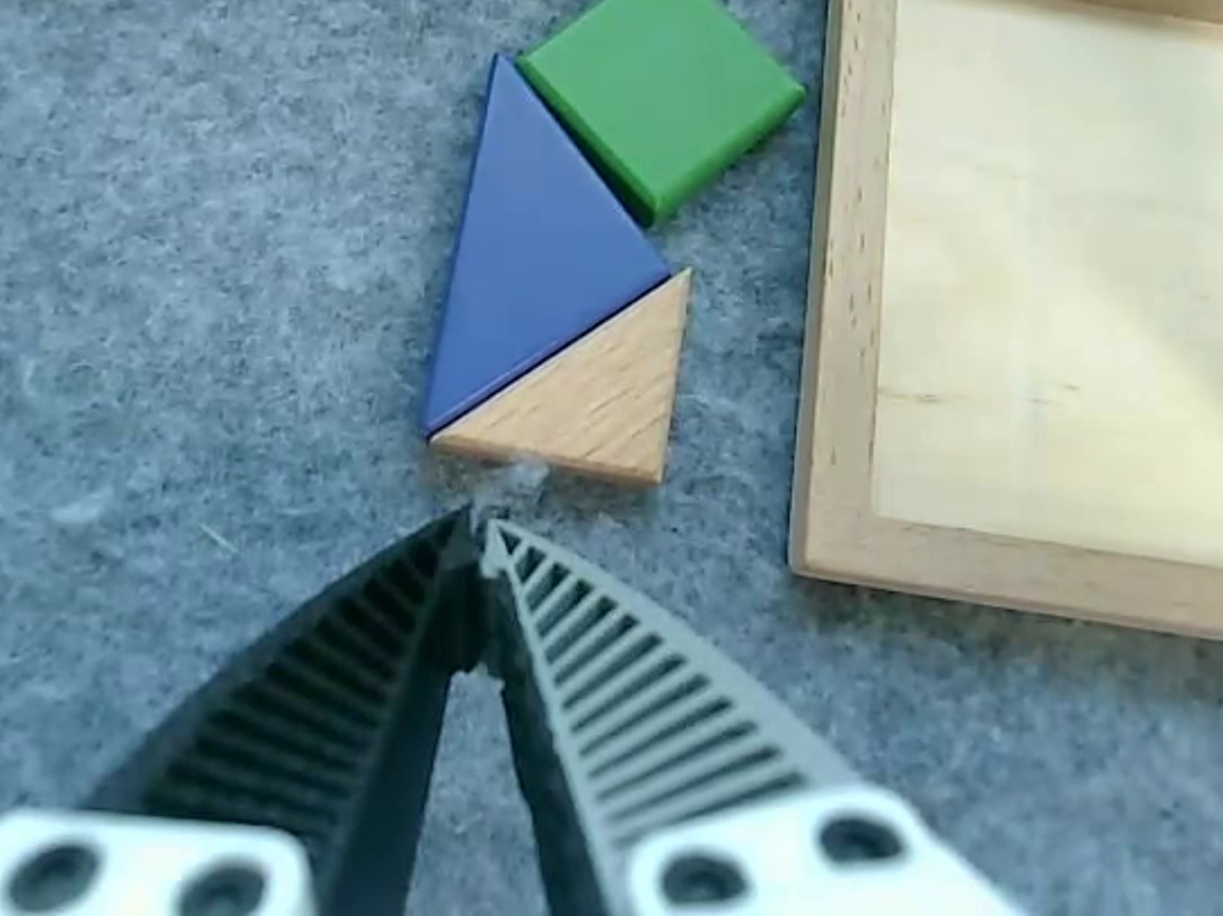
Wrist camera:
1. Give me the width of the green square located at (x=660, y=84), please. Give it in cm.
Approximately 3.3cm.
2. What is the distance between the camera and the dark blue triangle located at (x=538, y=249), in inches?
Approximately 6.0in.
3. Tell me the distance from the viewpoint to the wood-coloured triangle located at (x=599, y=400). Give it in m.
Approximately 0.146m.
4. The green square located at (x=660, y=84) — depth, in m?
Approximately 0.160m.
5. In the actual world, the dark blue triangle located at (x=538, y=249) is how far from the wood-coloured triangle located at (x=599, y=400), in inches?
Approximately 1.0in.
